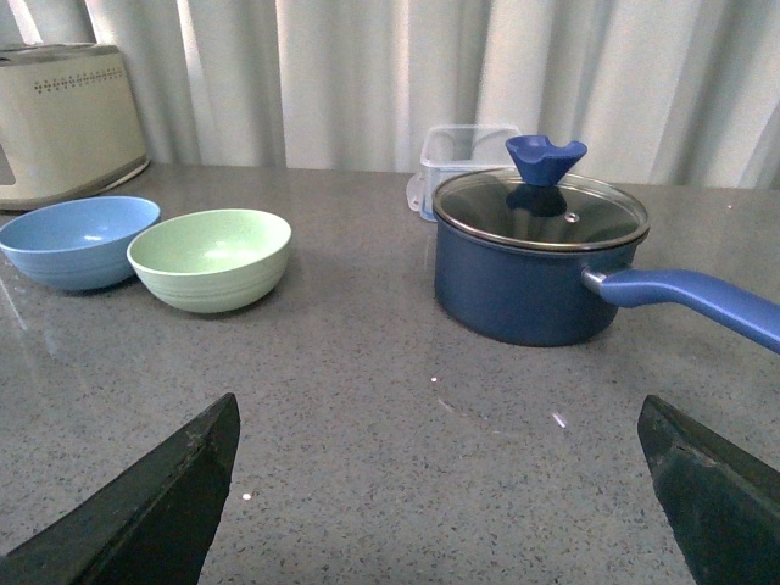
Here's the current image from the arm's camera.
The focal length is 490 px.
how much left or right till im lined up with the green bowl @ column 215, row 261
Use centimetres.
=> Left: 18.1 cm
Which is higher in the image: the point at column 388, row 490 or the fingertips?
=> The fingertips
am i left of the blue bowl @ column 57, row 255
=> No
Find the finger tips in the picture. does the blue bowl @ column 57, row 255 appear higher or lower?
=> Higher
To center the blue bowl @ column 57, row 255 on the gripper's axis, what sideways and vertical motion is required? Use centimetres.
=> Left: 28.1 cm, then down: 9.7 cm
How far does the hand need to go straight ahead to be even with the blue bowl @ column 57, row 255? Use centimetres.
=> Around 28.1 cm
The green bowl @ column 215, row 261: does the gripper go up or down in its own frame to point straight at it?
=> Down
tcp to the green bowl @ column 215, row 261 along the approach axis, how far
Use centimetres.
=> Around 35.2 cm
